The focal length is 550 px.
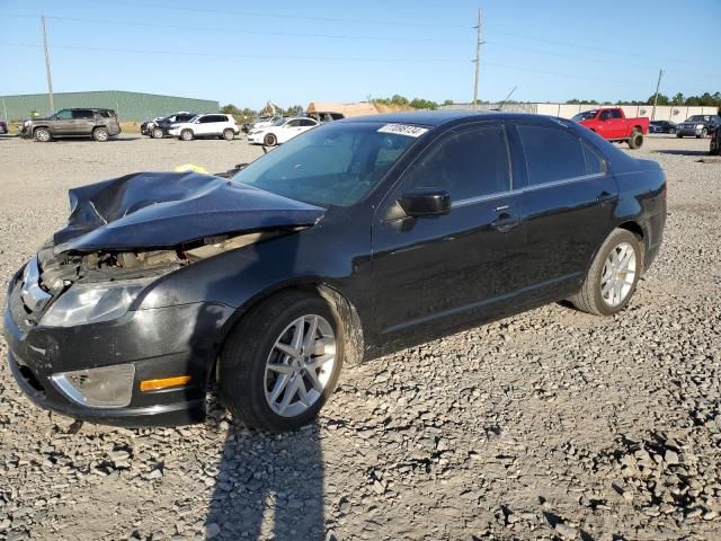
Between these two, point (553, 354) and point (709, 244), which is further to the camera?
point (709, 244)

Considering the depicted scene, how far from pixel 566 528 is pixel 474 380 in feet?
4.25

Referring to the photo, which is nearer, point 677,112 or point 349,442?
point 349,442

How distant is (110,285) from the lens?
2465 mm

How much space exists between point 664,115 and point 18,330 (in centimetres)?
8140

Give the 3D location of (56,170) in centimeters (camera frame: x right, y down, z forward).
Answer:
(-805, -264, 1464)

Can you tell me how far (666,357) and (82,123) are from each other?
3088 centimetres

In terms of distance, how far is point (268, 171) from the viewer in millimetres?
3797

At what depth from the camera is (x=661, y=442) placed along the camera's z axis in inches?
111

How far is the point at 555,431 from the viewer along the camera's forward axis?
115 inches

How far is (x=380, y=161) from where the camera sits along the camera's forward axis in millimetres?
3357

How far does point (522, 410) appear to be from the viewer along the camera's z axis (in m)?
3.12

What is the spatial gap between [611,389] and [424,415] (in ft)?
4.00

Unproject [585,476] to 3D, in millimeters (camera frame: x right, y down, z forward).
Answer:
(1037, 948, 2549)

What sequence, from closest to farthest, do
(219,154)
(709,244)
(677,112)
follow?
1. (709,244)
2. (219,154)
3. (677,112)

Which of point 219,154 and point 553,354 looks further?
point 219,154

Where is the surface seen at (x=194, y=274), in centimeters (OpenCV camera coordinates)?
(-75, 2, 249)

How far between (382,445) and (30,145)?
27.3 metres

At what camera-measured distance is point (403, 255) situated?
3.07 m

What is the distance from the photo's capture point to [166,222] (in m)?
2.61

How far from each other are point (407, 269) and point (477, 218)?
0.61 meters

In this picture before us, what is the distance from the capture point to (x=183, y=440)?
2768mm

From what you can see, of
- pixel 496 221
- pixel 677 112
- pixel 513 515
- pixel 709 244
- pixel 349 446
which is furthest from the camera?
pixel 677 112
